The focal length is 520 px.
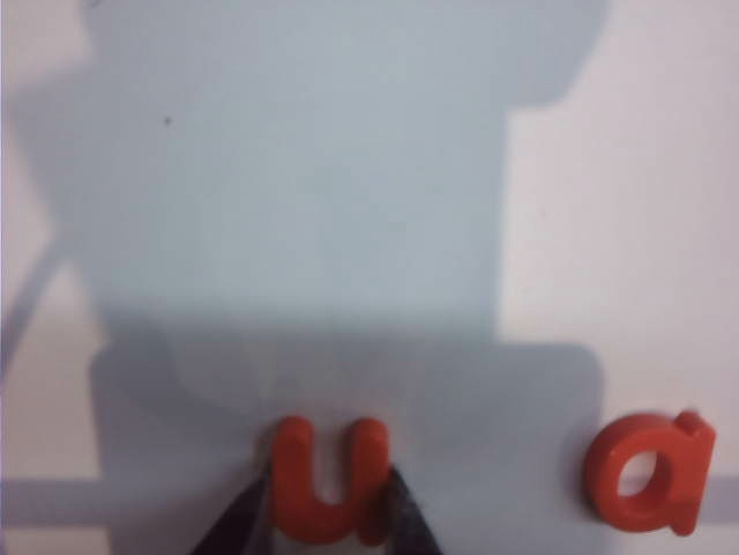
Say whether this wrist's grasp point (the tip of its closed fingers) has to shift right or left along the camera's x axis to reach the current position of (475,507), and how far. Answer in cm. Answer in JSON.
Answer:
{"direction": "right", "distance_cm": 2.8}

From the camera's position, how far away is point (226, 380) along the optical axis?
0.310ft

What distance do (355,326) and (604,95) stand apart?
2.20 inches

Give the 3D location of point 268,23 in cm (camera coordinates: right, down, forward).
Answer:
(-1.7, -3.9, 8.1)

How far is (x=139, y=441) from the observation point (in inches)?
3.81

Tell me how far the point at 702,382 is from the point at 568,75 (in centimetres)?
6.0

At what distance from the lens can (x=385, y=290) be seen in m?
0.091

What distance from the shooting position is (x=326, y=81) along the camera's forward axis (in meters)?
0.083

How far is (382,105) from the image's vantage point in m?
0.084

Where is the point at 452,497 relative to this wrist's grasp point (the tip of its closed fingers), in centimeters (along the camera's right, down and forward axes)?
(2.3, 0.5, 0.5)

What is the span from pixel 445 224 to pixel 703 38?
5.0 cm

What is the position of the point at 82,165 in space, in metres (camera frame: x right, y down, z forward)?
(-0.048, -0.018, 0.086)

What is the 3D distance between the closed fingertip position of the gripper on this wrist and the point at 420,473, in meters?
0.018

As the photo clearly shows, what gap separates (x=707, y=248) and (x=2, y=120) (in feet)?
0.389

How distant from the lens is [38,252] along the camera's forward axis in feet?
0.290

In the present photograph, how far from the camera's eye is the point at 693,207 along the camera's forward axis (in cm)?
8.9

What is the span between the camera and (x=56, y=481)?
98 millimetres

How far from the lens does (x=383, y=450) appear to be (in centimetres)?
9.4

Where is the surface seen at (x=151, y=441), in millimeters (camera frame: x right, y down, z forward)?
(-41, 30, 97)

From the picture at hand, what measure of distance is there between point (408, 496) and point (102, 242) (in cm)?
6.6
